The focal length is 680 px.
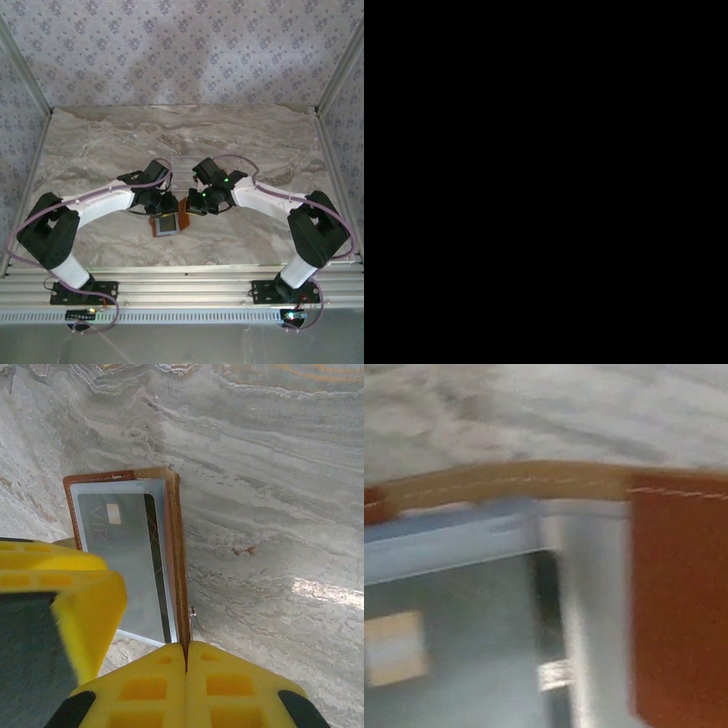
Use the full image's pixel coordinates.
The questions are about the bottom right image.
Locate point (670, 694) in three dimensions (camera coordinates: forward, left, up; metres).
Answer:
(0.115, -0.022, -0.026)

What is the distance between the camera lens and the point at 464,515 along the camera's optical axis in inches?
4.38

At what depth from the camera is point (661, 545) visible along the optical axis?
10.7 centimetres

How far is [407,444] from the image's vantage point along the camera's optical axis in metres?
0.113

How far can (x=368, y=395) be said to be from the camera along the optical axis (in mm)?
109

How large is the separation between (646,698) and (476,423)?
0.056 meters

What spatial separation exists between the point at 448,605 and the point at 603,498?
3.1 centimetres

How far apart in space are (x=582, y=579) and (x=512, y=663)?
0.74 inches

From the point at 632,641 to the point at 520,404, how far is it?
0.148 ft

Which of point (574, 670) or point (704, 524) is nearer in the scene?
point (704, 524)

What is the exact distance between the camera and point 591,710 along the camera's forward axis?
126 mm

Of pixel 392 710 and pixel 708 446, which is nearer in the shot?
pixel 392 710

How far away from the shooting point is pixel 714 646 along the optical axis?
106mm

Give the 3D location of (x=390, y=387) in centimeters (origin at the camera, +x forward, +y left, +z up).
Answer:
(11.0, 2.4, 2.5)

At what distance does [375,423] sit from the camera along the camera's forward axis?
0.110 meters

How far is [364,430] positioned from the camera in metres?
0.110
